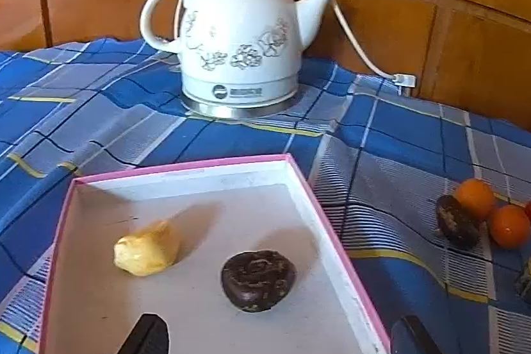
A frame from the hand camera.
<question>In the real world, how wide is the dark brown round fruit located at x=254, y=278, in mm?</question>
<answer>45 mm</answer>
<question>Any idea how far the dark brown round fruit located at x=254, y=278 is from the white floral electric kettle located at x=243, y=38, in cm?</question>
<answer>27.7 cm</answer>
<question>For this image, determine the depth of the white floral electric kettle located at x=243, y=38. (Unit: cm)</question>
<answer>39.1 cm</answer>
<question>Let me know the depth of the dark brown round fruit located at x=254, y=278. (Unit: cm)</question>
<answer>23.2 cm</answer>
